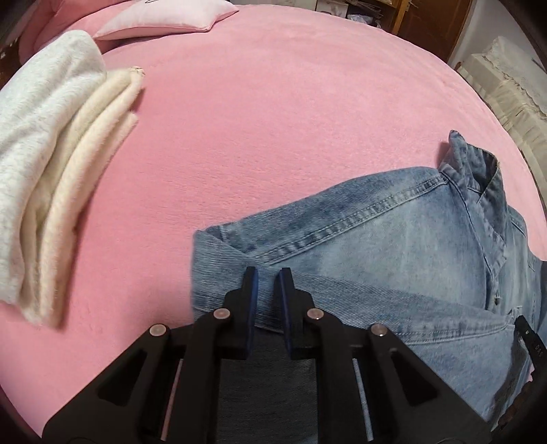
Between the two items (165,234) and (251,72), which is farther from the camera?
(251,72)

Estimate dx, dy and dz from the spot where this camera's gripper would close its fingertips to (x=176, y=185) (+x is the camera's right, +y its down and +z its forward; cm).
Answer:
(-6.3, -5.8, 0.1)

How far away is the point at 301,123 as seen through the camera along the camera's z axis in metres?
0.161

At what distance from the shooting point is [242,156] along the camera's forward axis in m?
0.143

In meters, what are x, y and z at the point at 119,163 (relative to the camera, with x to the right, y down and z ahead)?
(-0.125, -0.047, 0.137)

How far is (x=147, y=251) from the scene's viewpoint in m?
0.114

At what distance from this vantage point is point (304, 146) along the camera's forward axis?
0.150 metres

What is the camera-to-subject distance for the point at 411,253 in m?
0.121

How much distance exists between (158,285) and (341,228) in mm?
115

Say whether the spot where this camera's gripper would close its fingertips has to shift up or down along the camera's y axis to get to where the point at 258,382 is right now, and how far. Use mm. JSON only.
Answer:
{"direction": "down", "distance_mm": 56}

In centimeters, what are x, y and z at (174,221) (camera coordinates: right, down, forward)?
(-6.0, 0.1, 12.2)

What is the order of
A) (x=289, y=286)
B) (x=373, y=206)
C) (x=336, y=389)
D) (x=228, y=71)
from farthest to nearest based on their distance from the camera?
(x=228, y=71) > (x=373, y=206) > (x=289, y=286) > (x=336, y=389)

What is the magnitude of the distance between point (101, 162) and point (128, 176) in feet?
0.129

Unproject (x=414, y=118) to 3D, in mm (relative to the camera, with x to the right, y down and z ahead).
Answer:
(179, -127, 197)

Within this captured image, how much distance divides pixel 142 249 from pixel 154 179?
0.051 metres

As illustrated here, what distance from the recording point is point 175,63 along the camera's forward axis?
21.9 cm

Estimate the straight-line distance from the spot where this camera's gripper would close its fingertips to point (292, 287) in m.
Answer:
0.039

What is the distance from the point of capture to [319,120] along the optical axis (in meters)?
0.166

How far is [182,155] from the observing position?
0.464ft

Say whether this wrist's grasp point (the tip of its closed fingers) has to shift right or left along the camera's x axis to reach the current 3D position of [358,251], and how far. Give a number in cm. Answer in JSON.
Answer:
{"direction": "right", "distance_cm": 5.3}

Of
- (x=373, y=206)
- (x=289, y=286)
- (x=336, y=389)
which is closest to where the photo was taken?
(x=336, y=389)

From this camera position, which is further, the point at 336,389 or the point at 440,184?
the point at 440,184

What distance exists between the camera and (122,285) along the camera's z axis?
0.345 ft

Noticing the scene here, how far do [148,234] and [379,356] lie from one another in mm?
136

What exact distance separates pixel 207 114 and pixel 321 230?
0.443 ft

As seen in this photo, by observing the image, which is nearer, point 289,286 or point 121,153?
point 289,286

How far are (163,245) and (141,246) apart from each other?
16mm
